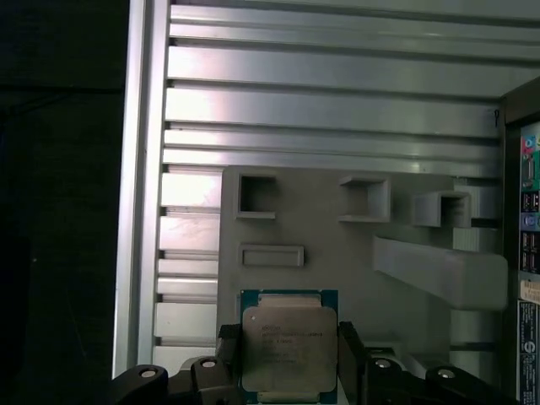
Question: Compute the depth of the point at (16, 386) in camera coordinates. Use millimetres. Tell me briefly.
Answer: Looking through the camera, the point at (16, 386) is about 1105 mm away.

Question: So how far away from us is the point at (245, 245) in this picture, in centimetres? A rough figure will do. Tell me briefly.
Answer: Seen from the camera, the point at (245, 245) lies at a depth of 29 cm.

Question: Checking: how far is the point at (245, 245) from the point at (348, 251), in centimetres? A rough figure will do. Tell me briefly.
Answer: The real-world distance between the point at (245, 245) and the point at (348, 251) is approximately 9 cm.

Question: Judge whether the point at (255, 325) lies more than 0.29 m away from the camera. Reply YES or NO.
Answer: NO

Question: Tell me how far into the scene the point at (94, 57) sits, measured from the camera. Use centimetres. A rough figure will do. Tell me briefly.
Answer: In camera coordinates, the point at (94, 57) has a depth of 113 cm.

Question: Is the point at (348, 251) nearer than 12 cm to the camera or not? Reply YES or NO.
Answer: NO

